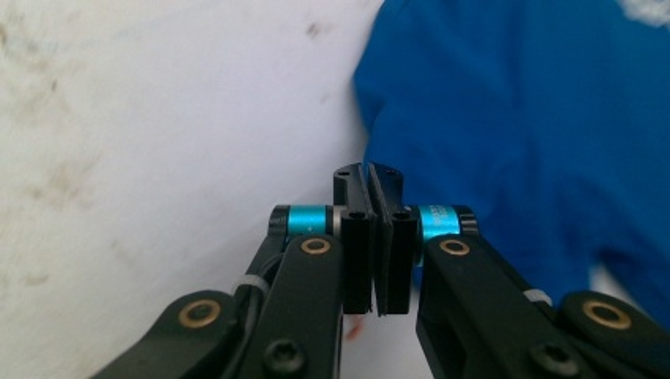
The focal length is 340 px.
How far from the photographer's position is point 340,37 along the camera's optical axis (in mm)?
180

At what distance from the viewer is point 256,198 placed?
0.130 m

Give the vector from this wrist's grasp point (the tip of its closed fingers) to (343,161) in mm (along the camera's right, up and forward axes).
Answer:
(-6, 14, 34)

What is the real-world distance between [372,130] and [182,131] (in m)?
0.078

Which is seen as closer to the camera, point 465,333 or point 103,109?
point 465,333

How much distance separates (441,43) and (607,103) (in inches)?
4.03

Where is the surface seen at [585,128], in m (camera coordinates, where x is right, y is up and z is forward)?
(0.133, 0.032, 0.181)

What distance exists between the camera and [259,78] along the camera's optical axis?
6.17 inches

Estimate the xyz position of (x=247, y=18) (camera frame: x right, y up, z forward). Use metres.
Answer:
(-0.045, 0.087, 0.173)

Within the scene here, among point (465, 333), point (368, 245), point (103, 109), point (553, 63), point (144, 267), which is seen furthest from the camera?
point (553, 63)

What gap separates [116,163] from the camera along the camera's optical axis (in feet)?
0.409

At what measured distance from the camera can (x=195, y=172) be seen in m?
0.129

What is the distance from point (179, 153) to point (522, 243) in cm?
14.1

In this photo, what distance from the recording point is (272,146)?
142 mm

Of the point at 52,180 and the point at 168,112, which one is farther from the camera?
the point at 168,112

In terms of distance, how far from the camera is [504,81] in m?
0.182

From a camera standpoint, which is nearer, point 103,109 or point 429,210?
point 429,210

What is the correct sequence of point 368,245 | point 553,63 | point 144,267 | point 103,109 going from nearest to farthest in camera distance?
point 368,245 → point 144,267 → point 103,109 → point 553,63

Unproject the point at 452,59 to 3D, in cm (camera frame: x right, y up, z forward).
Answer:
(6.3, 7.0, 18.2)

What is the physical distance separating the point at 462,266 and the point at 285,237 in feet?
0.140

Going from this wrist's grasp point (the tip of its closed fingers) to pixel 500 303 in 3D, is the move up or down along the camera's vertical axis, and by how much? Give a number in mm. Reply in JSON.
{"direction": "down", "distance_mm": 18}

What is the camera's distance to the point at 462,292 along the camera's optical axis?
0.200 ft

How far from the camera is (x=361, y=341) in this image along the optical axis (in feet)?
0.376

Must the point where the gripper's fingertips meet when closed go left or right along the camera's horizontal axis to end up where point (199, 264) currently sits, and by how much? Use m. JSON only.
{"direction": "left", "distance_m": 0.055}

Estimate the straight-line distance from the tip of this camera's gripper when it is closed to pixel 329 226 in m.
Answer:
0.028

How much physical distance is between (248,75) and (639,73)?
235mm

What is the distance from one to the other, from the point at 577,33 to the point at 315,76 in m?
0.177
